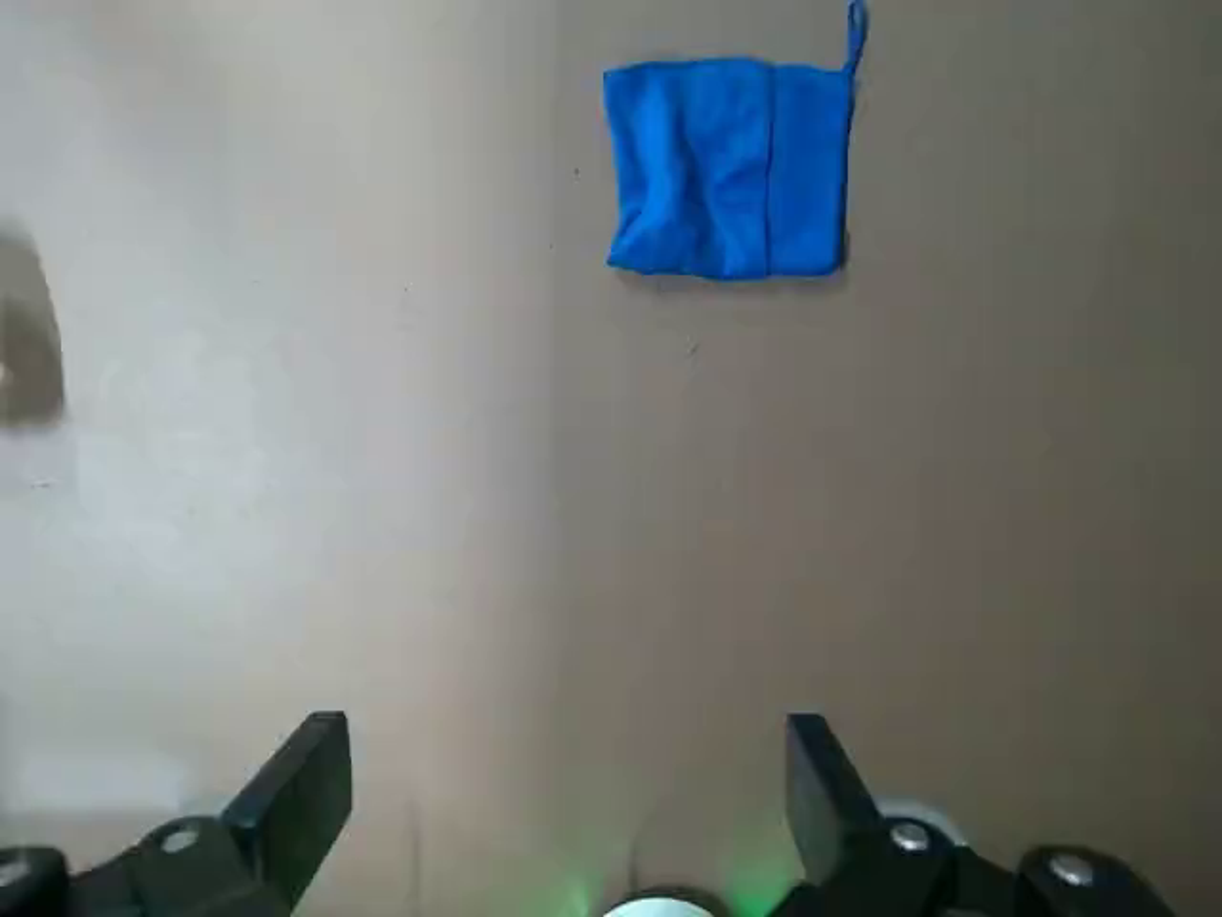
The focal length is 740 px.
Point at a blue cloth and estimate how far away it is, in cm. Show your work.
Pixel: (732, 148)
Edges: (612, 144), (845, 139)
Apparent size = √((845 - 612)² + (144 - 139)²) = 233 px
Physical size ≈ 16.7 cm
Depth = focal length · physical size / apparent size = 740 · 16.7 / 233 = 53.0 cm
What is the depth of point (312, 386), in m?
0.58
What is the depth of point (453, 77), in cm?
52.5
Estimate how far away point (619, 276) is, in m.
0.56
